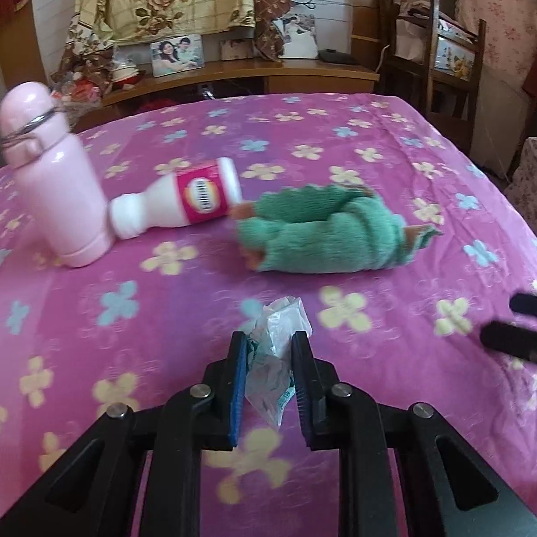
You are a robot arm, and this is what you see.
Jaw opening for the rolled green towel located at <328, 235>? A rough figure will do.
60 millimeters

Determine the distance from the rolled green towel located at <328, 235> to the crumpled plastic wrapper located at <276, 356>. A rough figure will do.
86 millimeters

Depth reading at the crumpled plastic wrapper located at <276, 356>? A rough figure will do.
111 millimeters

